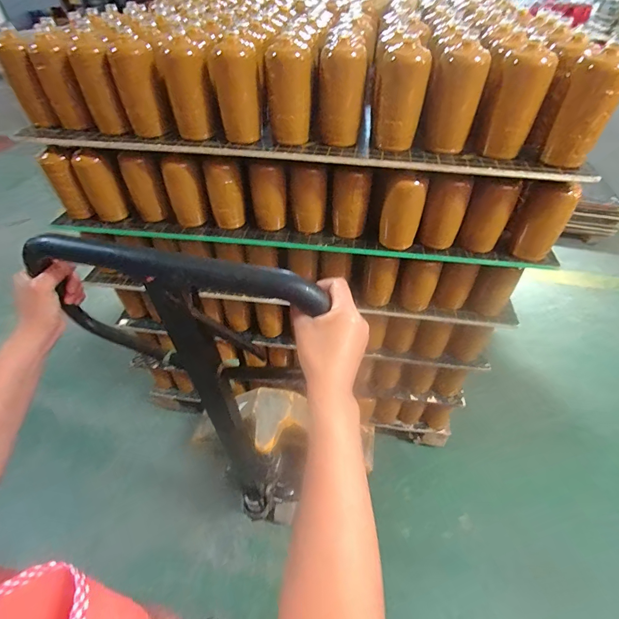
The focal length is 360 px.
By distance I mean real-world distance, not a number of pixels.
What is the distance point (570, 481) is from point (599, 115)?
135.0cm

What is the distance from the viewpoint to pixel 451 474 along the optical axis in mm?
1408

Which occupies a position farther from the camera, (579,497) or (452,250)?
(579,497)

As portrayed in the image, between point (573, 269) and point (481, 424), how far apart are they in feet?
4.522

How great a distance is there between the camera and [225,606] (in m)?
1.106

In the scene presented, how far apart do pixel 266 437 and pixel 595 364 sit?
1.732 metres

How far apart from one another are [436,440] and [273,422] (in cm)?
71.9

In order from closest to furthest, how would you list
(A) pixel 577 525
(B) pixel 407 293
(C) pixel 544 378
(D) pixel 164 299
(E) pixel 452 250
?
1. (D) pixel 164 299
2. (E) pixel 452 250
3. (B) pixel 407 293
4. (A) pixel 577 525
5. (C) pixel 544 378

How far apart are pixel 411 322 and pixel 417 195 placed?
16.87 inches

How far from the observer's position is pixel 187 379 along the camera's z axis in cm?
149.4

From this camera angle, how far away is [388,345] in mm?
1114

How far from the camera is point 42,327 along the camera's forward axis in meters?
0.448

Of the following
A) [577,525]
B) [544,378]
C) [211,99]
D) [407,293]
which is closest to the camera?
[211,99]

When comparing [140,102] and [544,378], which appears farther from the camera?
[544,378]

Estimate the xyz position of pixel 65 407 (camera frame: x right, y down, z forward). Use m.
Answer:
(-1.040, 0.417, 1.534)

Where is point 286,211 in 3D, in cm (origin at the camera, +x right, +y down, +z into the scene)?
(-5.5, -23.4, 85.1)

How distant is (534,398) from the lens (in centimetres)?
162.8

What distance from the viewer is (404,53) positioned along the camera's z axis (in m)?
0.604

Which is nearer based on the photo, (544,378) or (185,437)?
(185,437)

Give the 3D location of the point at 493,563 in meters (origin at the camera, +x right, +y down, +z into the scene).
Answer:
(0.599, 0.825, 1.197)

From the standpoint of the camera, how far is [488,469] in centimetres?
141.9

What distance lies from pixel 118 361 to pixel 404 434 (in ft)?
4.188

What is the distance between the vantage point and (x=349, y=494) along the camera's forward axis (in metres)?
0.319
